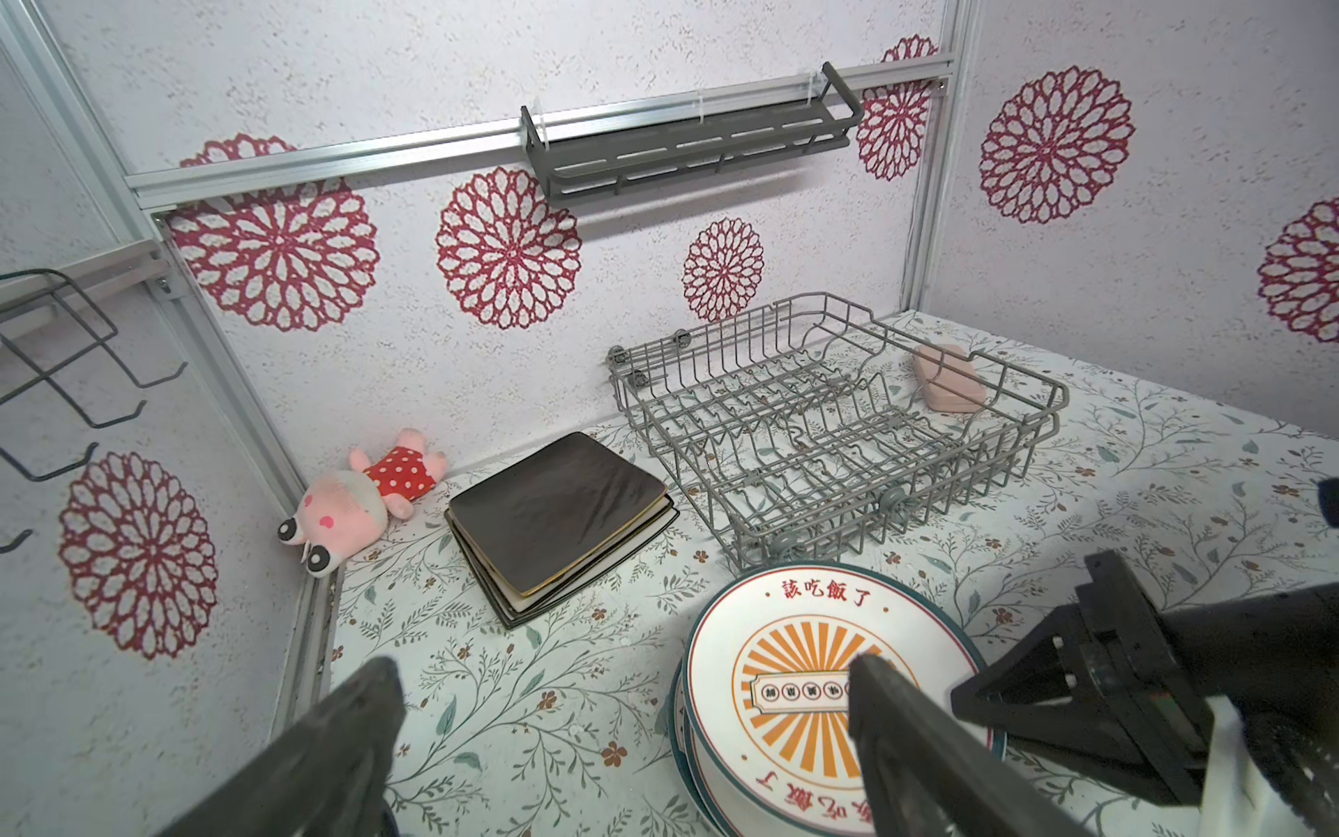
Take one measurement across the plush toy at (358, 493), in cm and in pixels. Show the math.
Physical span ≈ 9.2 cm
Edge pixels: (339, 470), (387, 526)
Apparent span = √((387 − 339)² + (526 − 470)²) = 74 px
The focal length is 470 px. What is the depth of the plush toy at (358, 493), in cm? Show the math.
Distance = focal length × physical span ÷ apparent span = 470 × 9.2 ÷ 74 = 58.4 cm
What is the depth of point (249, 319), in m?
0.581
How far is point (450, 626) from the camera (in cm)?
49.7
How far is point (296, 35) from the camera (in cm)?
49.9
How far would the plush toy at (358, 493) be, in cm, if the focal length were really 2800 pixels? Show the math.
Distance = focal length × physical span ÷ apparent span = 2800 × 9.2 ÷ 74 = 348.1 cm
